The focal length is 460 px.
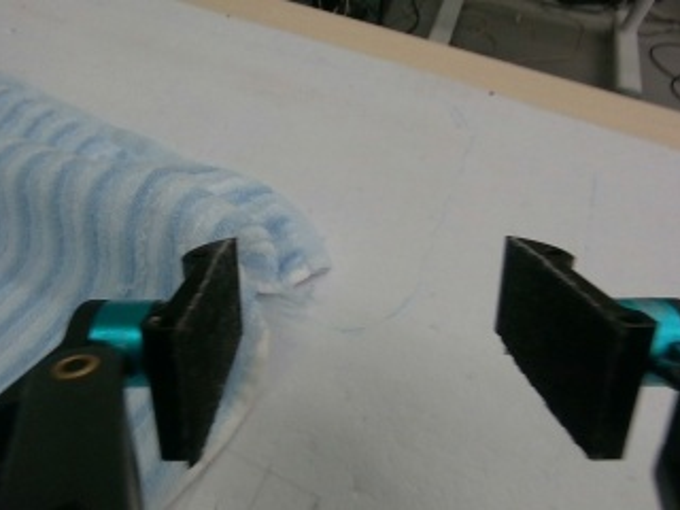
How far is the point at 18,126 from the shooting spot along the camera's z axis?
0.777 ft

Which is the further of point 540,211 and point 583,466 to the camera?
point 540,211

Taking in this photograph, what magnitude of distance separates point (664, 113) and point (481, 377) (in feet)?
0.844

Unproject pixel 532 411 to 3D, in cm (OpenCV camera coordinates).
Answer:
(7.4, 6.0, 18.1)

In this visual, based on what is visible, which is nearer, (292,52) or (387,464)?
(387,464)

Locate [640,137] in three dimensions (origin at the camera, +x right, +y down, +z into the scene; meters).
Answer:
(0.189, -0.074, 0.296)

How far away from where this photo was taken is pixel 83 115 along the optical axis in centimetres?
25.6

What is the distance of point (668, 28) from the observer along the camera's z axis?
67.62 inches

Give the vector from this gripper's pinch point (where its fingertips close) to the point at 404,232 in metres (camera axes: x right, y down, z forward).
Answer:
(0.027, -0.017, 0.116)

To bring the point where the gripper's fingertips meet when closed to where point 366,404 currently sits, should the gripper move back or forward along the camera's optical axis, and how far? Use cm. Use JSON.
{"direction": "forward", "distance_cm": 6.4}

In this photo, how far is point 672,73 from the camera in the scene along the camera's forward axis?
5.060ft

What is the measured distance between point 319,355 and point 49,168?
0.140 meters

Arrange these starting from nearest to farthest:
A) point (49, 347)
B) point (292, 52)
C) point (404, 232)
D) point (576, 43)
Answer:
point (49, 347) → point (404, 232) → point (292, 52) → point (576, 43)

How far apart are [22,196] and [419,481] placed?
198mm

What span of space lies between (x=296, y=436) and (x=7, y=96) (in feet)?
0.796

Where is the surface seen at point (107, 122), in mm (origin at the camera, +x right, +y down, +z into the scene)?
(-134, -77, 260)

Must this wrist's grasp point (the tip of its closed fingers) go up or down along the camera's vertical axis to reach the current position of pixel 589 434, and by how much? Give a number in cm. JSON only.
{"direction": "down", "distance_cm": 2.3}

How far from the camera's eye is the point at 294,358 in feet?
0.609

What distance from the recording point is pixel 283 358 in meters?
0.185

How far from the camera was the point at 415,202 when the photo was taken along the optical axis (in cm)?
24.1

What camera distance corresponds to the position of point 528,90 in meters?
0.319

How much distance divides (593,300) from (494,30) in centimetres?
180.3

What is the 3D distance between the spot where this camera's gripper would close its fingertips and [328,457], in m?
0.085

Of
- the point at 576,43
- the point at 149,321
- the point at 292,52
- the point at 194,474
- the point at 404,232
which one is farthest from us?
the point at 576,43

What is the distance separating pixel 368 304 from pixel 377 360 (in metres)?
0.026

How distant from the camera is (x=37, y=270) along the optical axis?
19.4 cm
